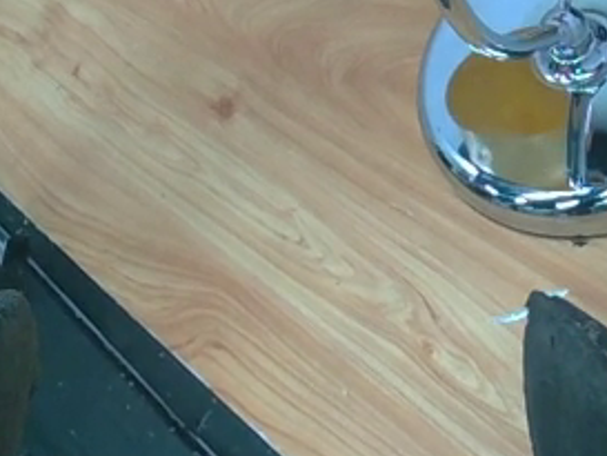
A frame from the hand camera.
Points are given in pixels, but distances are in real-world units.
- the spot at pixel 152,116 → the spot at pixel 408,185 length: 17.6 cm
- the spot at pixel 152,116 depth from viewpoint: 54.0 cm
- the spot at pixel 114,401 z-depth: 47.6 cm
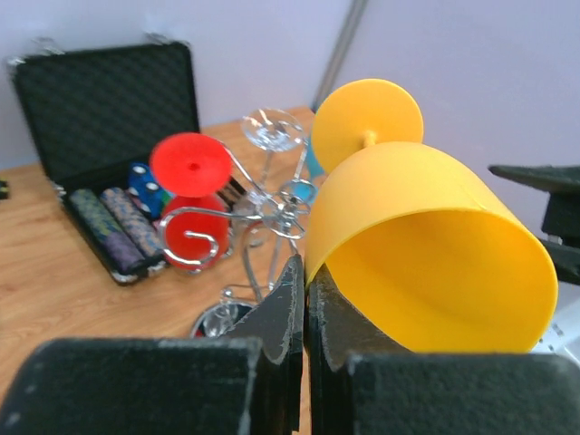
- the spot at pixel 546,140 → the spot at pixel 390,99 length: 65.6 cm
- the spot at pixel 112,129 depth from viewpoint: 71.4 cm
- the spot at pixel 390,99 z-depth: 24.3 cm
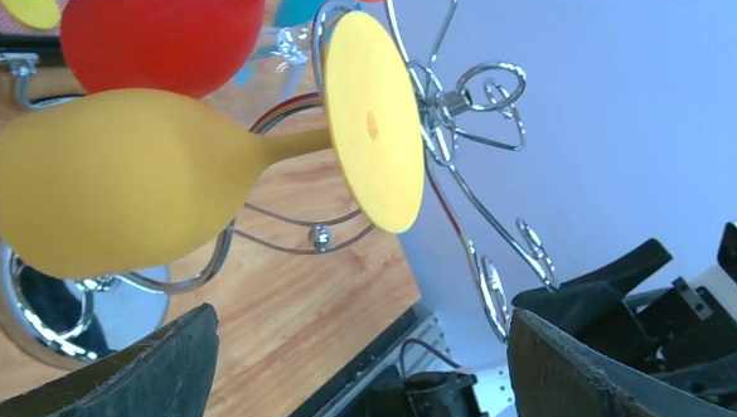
- the spot at pixel 662,102 → the spot at pixel 595,391 length: 80.8 cm
- the spot at pixel 616,146 depth from viewpoint: 81.3 cm
- the spot at pixel 566,222 z-depth: 85.7 cm
